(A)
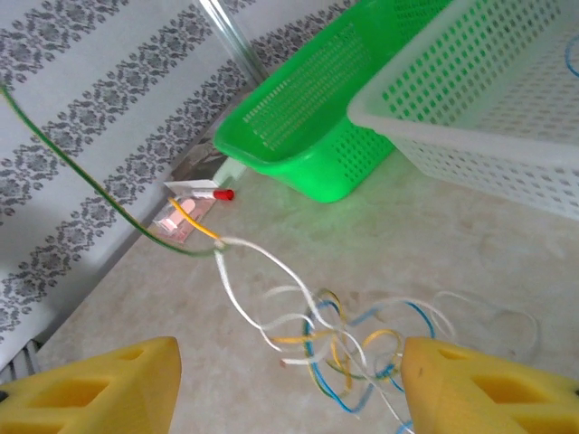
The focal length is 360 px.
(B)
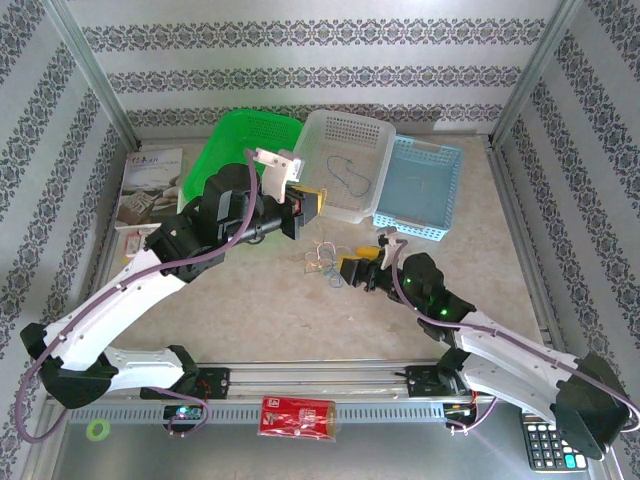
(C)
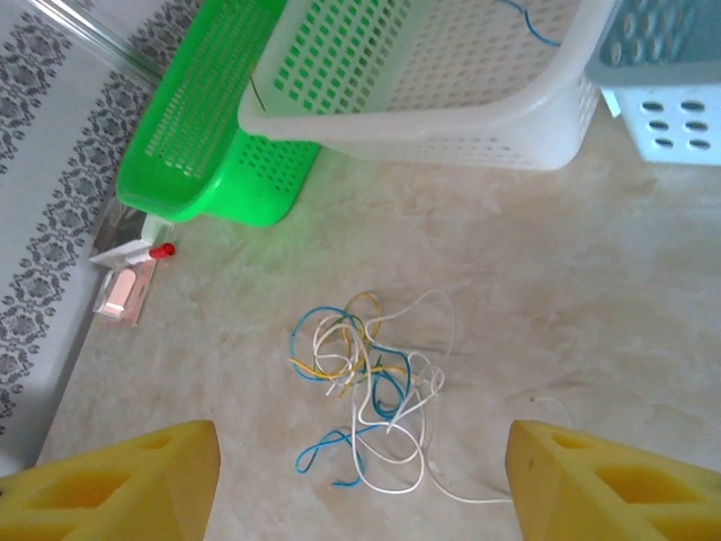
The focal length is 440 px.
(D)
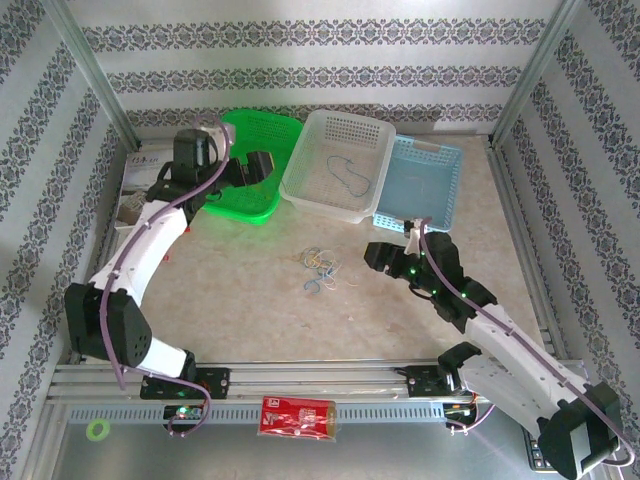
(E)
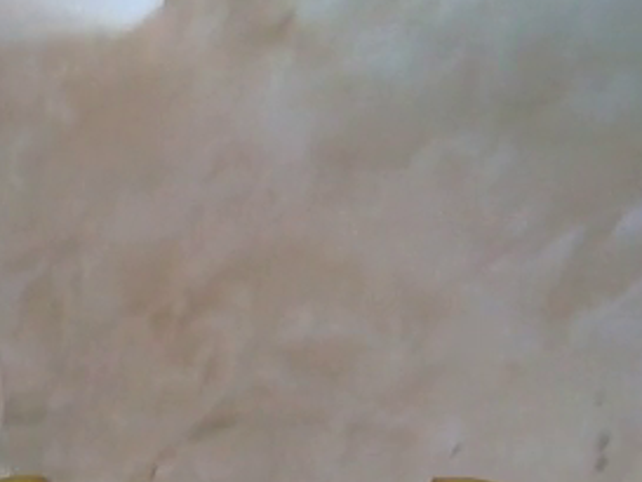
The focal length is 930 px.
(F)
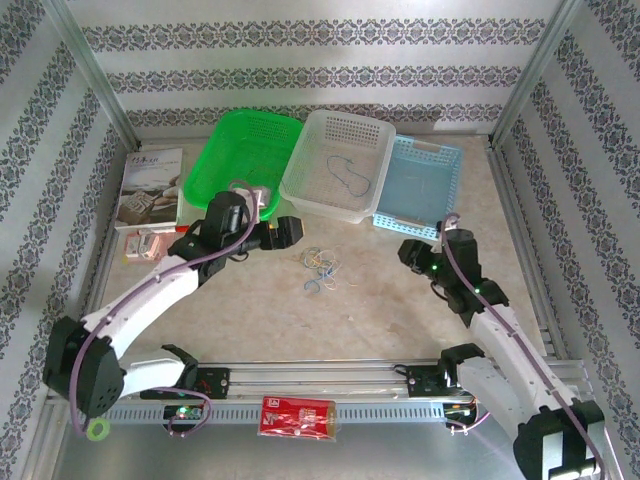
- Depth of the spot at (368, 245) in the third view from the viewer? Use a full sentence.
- The camera's distance to the spot at (368, 245) in the third view comes out to 13.8 inches.
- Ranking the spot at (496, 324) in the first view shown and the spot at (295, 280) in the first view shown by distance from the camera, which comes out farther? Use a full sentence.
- For the spot at (496, 324) in the first view shown versus the spot at (295, 280) in the first view shown, the deeper object is the spot at (295, 280) in the first view shown.
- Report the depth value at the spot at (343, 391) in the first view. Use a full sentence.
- The spot at (343, 391) in the first view appears at a camera distance of 10.6 inches.
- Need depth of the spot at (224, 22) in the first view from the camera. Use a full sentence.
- The z-distance from the camera to the spot at (224, 22) in the first view is 30.9 inches.
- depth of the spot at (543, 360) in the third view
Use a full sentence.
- Relative to the camera, the spot at (543, 360) in the third view sits at a depth of 9.3 inches.
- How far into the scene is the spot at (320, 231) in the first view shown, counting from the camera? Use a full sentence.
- The distance between the lens and the spot at (320, 231) in the first view shown is 16.0 inches.
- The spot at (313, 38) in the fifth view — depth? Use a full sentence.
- The camera is separated from the spot at (313, 38) in the fifth view by 10.3 inches.
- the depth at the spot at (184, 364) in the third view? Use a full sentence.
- The camera sees the spot at (184, 364) in the third view at a depth of 18.1 inches.
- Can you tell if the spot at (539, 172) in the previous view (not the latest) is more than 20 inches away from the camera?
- no
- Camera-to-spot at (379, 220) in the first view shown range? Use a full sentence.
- The distance between the lens and the spot at (379, 220) in the first view shown is 14.5 inches.
